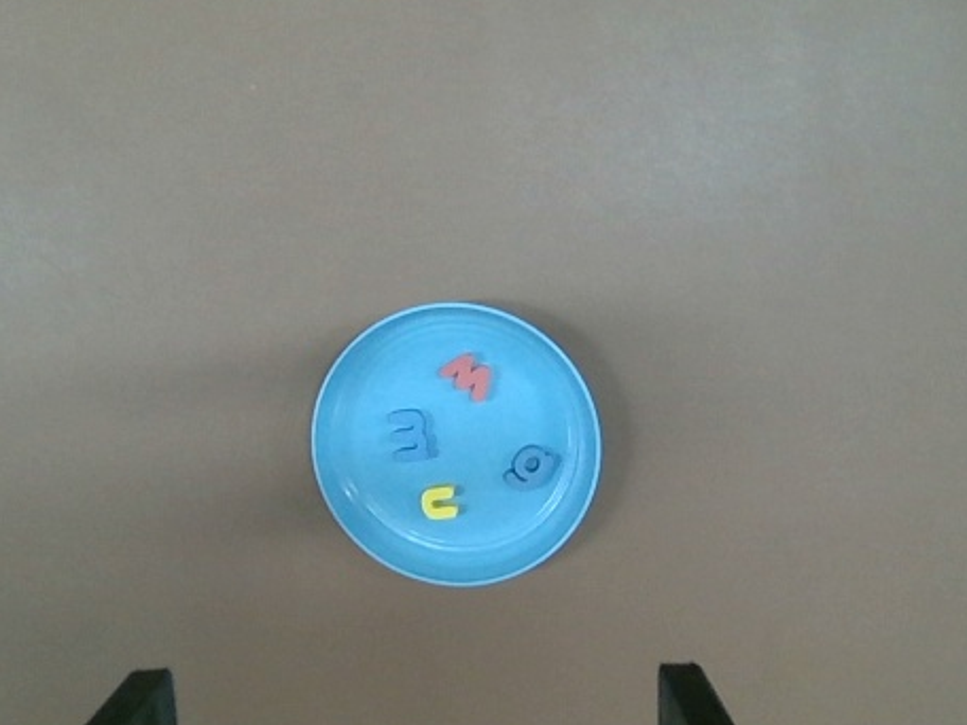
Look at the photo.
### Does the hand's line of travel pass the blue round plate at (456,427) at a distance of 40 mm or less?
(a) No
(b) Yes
b

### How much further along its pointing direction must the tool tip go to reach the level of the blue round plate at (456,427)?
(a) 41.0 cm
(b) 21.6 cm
a

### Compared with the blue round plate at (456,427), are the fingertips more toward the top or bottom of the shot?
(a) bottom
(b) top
a

